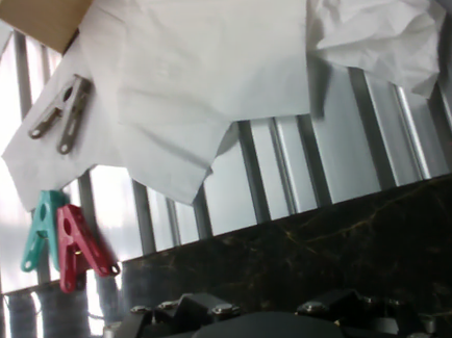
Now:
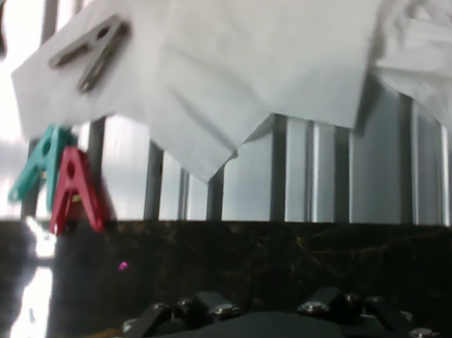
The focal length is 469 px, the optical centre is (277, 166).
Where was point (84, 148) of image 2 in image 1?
[77, 204]
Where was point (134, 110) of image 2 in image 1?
[112, 157]
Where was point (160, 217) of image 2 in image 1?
[158, 249]
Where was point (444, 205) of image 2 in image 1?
[420, 160]
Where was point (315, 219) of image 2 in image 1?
[299, 210]
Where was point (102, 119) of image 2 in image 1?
[86, 173]
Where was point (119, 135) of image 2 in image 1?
[104, 184]
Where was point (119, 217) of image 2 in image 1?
[121, 260]
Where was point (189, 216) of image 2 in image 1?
[183, 241]
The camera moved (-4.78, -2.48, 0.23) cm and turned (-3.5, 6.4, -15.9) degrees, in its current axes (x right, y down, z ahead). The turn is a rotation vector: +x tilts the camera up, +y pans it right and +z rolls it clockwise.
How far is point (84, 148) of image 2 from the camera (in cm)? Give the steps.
In image 1: (77, 204)
Lens distortion: small
Without the rotation = (77, 204) rotated by (3.5, -6.4, 15.9) degrees = (13, 110)
Shift in x = 13 - 84 = -71 px
Pixels from centre = 13 - 277 = -264 px
Depth = (focal length * move right - pixels from centre * move ahead) / shift = (469 * (-4.78) - (-264) * 0.23) / (-71) = (-2241.82 - (-60.72)) / (-71) = -2181.1 / (-71) = 30.7 cm
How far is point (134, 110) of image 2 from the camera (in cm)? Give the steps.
In image 1: (112, 157)
Lens distortion: small
Without the rotation = (112, 157) rotated by (3.5, -6.4, 15.9) degrees = (63, 73)
Shift in x = 63 - 134 = -71 px
Pixels from centre = 63 - 277 = -214 px
Depth = (focal length * move right - pixels from centre * move ahead) / shift = (469 * (-4.78) - (-214) * 0.23) / (-71) = (-2241.82 - (-49.22)) / (-71) = -2192.6 / (-71) = 30.9 cm
